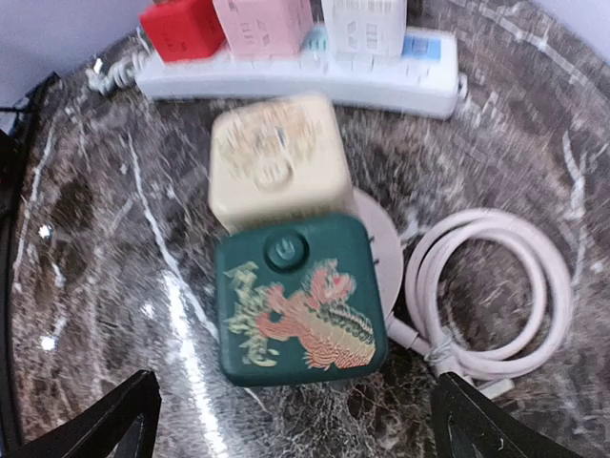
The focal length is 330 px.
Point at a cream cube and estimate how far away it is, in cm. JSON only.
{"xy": [278, 164], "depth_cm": 12.4}
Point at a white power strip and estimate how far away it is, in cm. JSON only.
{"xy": [422, 83], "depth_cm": 20.3}
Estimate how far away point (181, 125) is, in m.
0.278
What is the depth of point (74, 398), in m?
0.192
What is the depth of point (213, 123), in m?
0.268
